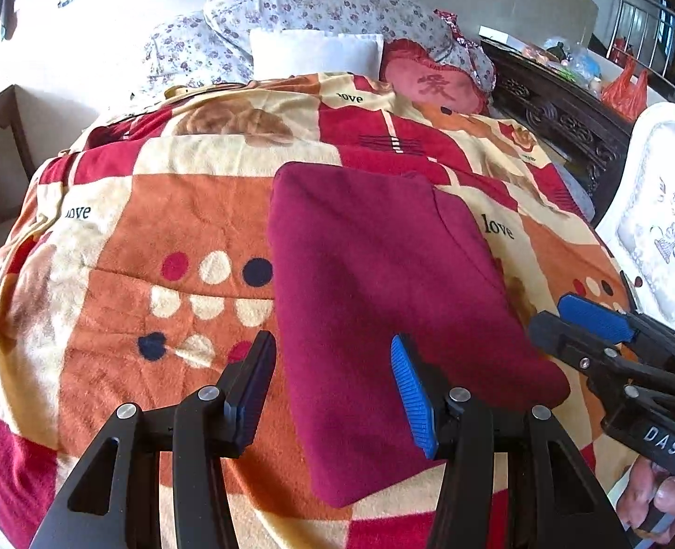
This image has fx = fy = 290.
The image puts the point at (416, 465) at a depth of thirteen centimetres.
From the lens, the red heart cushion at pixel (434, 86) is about seventy-four centimetres away.
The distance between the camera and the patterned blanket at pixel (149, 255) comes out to twenty-four centimetres.
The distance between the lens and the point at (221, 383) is eight centimetres.
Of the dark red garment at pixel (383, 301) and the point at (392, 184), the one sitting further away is the point at (392, 184).
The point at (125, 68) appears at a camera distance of fifty-eight centimetres.
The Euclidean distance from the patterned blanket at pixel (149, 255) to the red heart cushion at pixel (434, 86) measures ninety-one centimetres.
